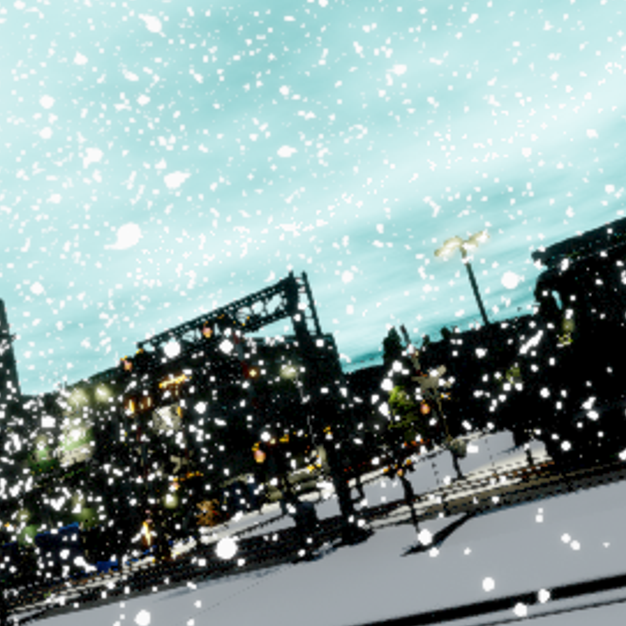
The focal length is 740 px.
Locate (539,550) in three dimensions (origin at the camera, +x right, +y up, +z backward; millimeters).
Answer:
(4511, -4563, -14590)

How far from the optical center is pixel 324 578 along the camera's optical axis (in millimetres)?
19503

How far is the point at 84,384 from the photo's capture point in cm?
6915

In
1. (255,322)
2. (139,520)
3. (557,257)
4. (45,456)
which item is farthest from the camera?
(45,456)

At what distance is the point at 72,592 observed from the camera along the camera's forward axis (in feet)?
123

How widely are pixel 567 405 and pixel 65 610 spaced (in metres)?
22.1

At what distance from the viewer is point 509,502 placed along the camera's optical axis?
73.0 ft

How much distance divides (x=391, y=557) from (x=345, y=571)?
1217mm

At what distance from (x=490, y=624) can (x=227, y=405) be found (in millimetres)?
57184

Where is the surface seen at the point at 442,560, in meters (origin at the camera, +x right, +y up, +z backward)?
(2.99, -5.37, -16.82)

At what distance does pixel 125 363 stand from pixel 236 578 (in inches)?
348

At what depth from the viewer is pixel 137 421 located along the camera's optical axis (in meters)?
43.4

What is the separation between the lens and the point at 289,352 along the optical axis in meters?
77.7

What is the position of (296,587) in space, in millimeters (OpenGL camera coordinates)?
(-217, -6716, -19476)

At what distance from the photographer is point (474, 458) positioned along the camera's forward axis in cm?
4859

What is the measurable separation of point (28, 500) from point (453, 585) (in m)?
60.9

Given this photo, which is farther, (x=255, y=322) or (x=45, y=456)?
(x=45, y=456)

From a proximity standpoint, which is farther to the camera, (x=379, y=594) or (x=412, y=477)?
(x=412, y=477)

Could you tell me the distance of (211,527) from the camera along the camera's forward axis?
59.4 m

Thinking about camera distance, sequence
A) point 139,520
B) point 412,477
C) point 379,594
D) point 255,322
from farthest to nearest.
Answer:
point 139,520, point 412,477, point 255,322, point 379,594

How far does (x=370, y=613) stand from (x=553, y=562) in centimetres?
343

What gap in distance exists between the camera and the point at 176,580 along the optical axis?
3107cm
